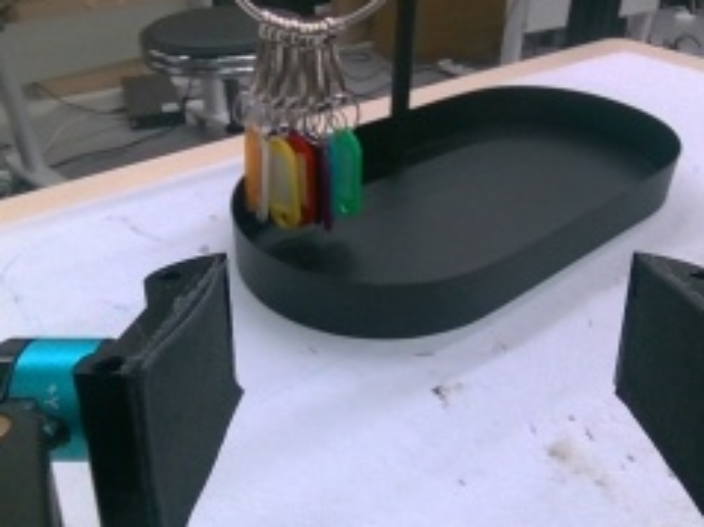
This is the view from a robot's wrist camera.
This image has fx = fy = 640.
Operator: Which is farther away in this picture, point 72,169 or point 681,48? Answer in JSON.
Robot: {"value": "point 681,48"}
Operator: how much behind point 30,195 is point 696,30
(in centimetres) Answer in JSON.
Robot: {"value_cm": 265.9}
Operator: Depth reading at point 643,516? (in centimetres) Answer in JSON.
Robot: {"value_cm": 20.4}
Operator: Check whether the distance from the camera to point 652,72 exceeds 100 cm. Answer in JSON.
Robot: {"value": false}
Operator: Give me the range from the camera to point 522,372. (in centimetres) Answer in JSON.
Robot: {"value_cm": 26.2}
